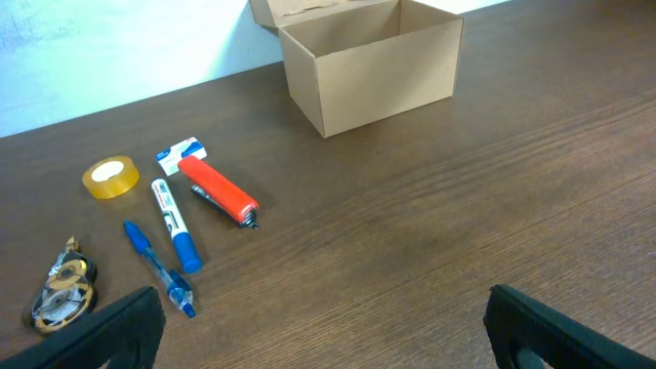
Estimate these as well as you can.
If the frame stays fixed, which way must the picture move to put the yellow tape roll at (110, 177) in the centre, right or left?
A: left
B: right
B
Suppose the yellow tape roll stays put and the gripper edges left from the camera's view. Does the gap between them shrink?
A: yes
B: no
A
